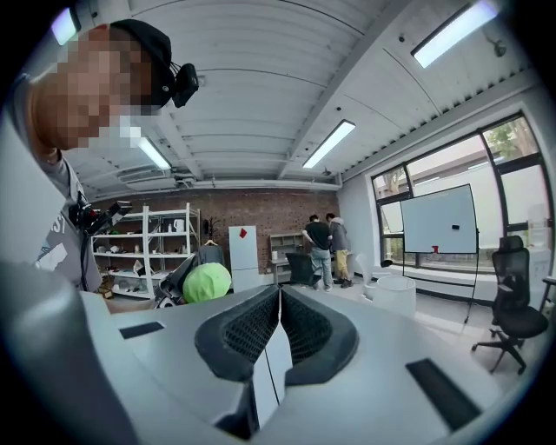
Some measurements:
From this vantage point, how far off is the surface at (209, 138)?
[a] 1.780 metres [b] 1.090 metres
a
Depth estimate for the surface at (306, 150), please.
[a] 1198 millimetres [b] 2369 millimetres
b
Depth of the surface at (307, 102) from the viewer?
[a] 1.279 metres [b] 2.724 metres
a
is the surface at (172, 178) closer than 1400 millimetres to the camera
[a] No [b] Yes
a
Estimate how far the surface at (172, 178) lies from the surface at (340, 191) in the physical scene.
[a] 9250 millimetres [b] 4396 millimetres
b
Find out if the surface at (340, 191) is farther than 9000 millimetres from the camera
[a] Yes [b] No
b
